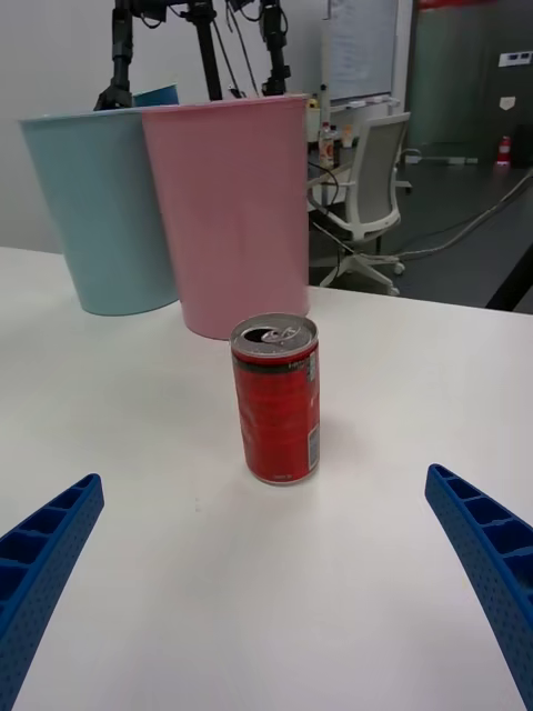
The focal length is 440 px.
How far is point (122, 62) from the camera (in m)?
0.87
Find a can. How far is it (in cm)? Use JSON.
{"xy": [277, 398], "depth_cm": 25.0}
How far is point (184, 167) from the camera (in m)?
0.38
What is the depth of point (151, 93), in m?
1.79
